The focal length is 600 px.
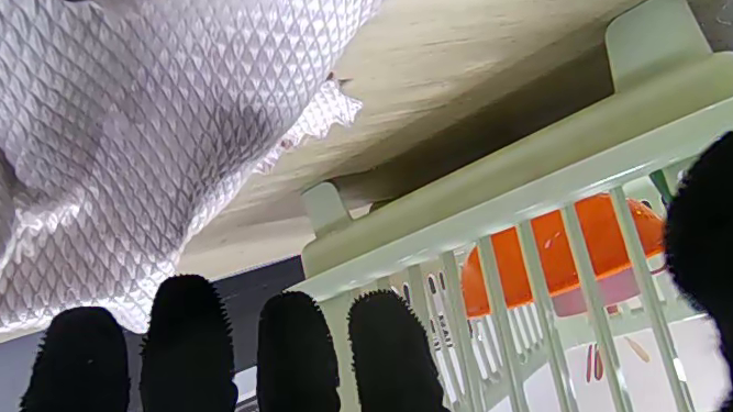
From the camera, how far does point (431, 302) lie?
30.2 centimetres

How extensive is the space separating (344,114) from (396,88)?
0.031m

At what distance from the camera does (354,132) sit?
273 mm

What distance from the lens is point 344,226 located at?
0.334 m

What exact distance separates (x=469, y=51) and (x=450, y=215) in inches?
3.26

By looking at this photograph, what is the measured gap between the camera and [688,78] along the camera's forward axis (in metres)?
0.247

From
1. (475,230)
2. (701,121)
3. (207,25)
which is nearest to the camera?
(207,25)

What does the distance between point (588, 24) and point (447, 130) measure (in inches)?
3.55

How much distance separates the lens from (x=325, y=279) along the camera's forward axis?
0.320m

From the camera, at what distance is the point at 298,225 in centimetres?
42.6

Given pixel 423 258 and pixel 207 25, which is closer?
pixel 207 25

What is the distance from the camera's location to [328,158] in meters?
0.295

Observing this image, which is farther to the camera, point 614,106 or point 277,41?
point 614,106

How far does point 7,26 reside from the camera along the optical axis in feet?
0.369

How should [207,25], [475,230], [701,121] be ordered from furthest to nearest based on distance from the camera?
[475,230], [701,121], [207,25]

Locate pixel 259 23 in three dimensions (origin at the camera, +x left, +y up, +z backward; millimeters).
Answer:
(27, 44, -151)

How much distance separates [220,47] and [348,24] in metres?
0.036

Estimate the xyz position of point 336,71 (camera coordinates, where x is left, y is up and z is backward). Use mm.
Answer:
(10, 43, -201)

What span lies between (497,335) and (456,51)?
126 millimetres

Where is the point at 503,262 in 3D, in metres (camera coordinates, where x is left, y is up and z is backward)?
(-0.062, -0.026, -0.281)

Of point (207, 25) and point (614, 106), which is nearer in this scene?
point (207, 25)

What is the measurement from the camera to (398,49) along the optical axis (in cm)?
20.4
